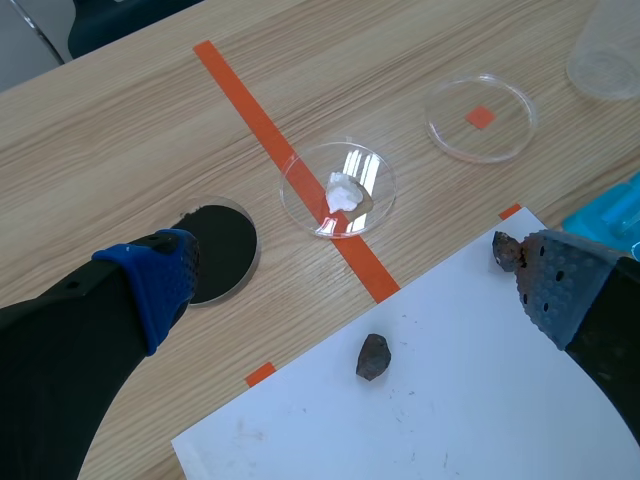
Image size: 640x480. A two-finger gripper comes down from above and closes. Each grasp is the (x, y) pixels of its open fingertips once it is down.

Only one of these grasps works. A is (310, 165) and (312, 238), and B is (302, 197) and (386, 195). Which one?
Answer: B

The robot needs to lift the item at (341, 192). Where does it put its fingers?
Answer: [[342, 164], [345, 230]]

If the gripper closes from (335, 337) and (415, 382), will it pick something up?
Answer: Yes

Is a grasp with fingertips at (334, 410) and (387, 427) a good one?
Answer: No

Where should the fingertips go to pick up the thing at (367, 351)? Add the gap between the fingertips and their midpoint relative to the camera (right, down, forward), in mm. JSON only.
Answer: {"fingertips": [[344, 345], [404, 373]], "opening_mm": 41, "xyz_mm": [32, 72, 250]}

